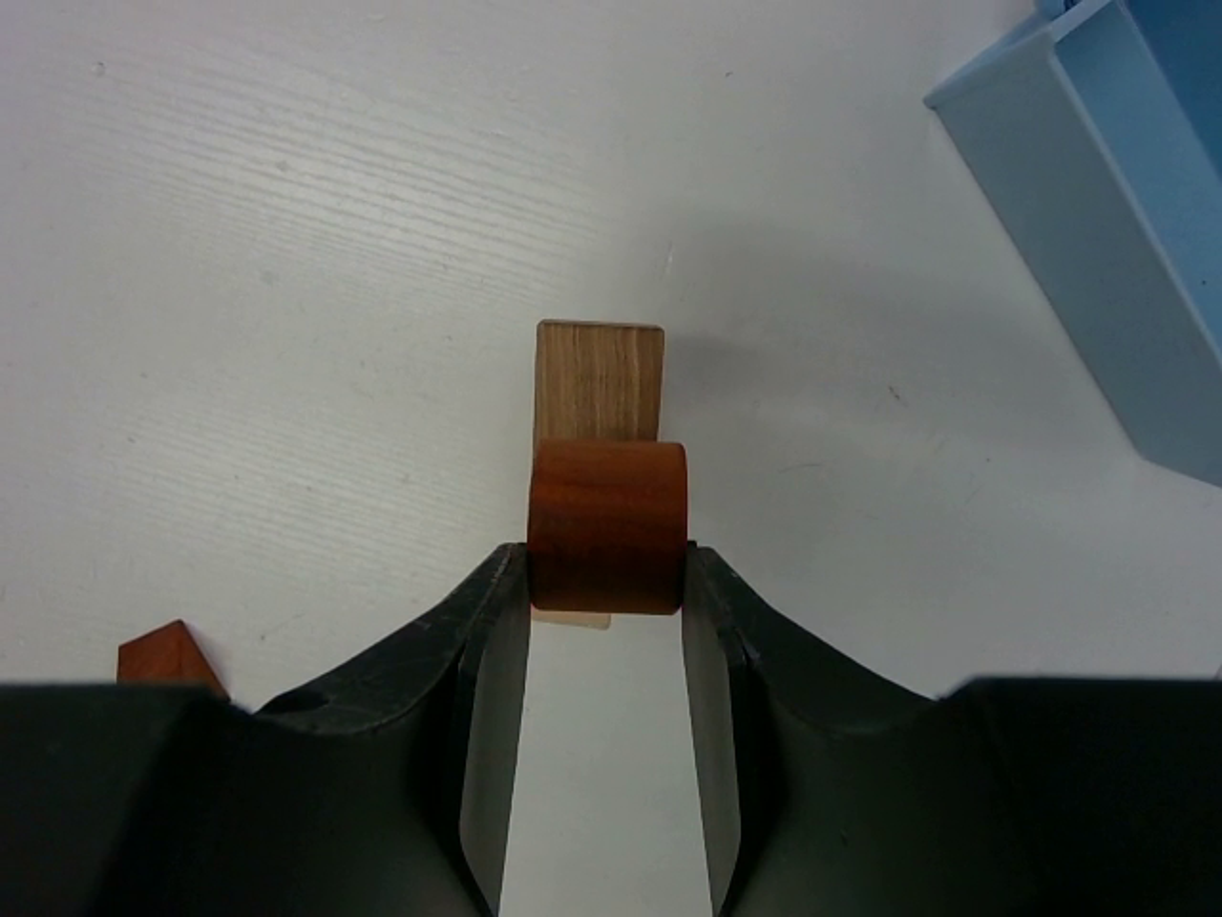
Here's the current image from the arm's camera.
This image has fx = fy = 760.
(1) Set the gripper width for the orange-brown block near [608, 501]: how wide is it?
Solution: 1.2 inches
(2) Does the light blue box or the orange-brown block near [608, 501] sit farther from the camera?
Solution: the light blue box
